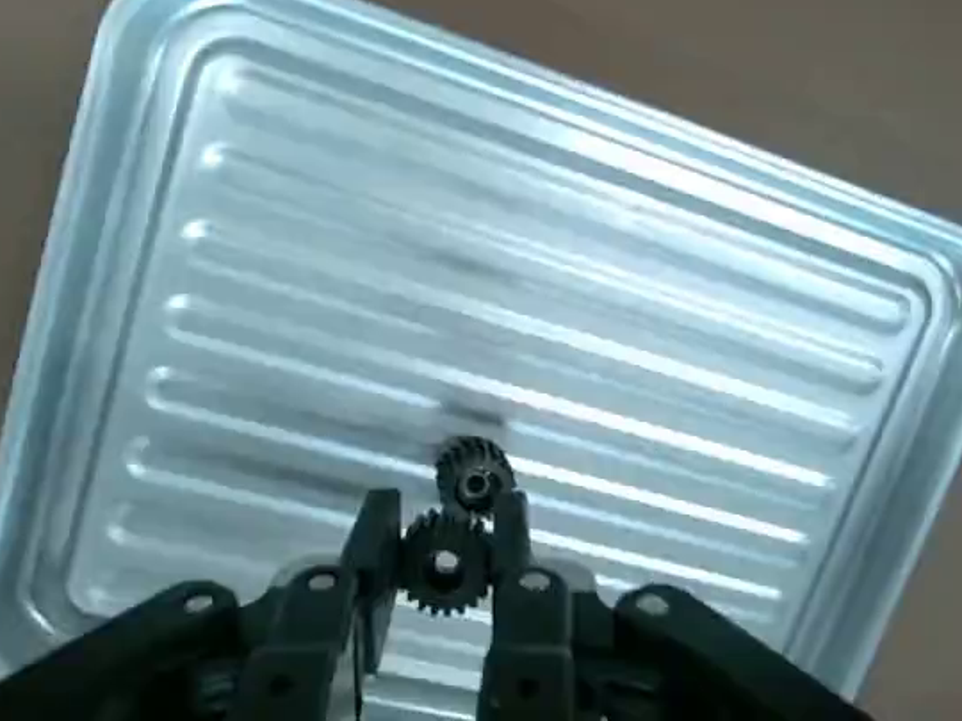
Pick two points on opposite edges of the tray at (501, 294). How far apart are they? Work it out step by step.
True size: about 25.5 cm
Edge pixels: (34, 297), (935, 511)
Size in pixels = sqrt((935 - 34)^2 + (511 - 297)^2) = 926 px
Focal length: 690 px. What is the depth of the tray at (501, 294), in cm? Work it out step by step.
Distance from the camera = focal length * true size / size in pixels = 690 * 25.5 / 926 = 19.0 cm
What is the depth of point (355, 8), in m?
0.163
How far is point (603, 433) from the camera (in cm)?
20.0
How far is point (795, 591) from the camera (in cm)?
21.8
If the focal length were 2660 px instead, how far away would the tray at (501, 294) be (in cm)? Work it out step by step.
Distance from the camera = focal length * true size / size in pixels = 2660 * 25.5 / 926 = 73.3 cm
